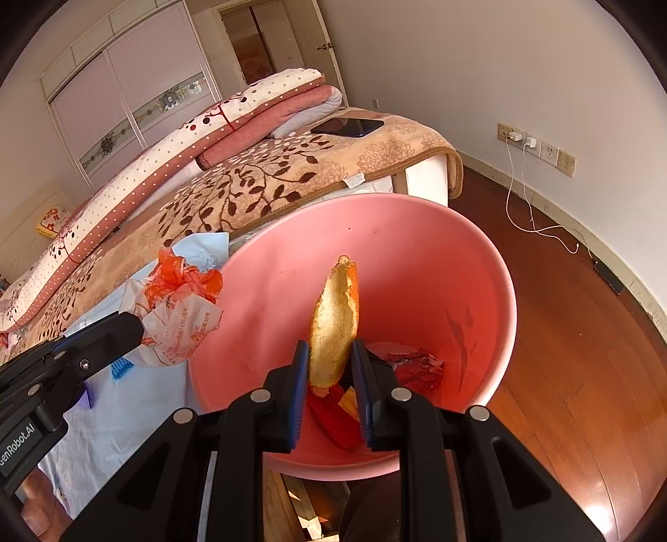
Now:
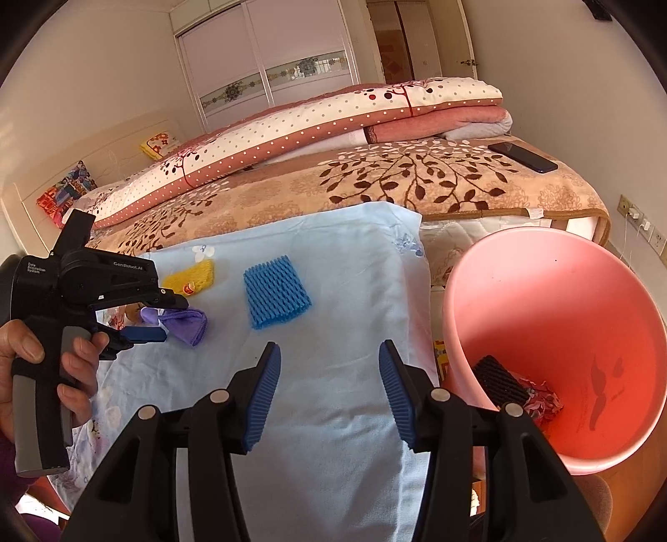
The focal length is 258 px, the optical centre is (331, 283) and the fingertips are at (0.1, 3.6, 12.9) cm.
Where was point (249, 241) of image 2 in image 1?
[111, 305]
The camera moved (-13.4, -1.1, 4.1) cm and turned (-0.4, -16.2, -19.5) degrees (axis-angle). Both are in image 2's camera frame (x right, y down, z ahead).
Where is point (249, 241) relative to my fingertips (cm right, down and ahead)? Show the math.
Match in image 1: (111, 305)
Lens distortion: too large to triangulate
Depth ≈ 33.5 cm
Right of the camera ≈ -11.1 cm
Down from the camera ≈ -5.7 cm
From the fingertips = (right, down, depth) - fingertips = (-11.1, -5.7, 33.5) - (0.1, 3.6, 12.9) = (-11.2, -9.3, 20.6) cm
Between the fingers? no
